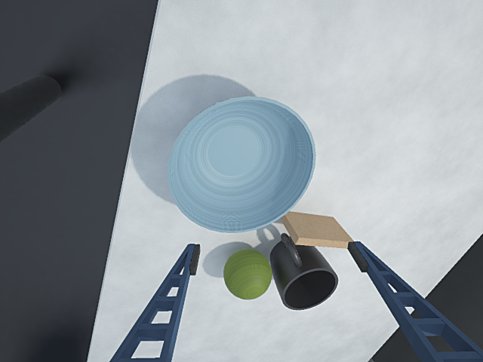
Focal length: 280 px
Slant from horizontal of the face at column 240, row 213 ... 63 degrees
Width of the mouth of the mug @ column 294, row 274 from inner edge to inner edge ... 7cm
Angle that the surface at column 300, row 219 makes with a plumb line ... 0 degrees
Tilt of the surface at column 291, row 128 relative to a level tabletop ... 63 degrees
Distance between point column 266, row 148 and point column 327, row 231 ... 14cm
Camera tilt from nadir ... 33 degrees
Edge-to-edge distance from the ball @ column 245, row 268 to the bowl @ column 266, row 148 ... 6cm
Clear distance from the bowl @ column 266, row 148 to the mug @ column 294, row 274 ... 5cm
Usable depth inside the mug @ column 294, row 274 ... 6cm
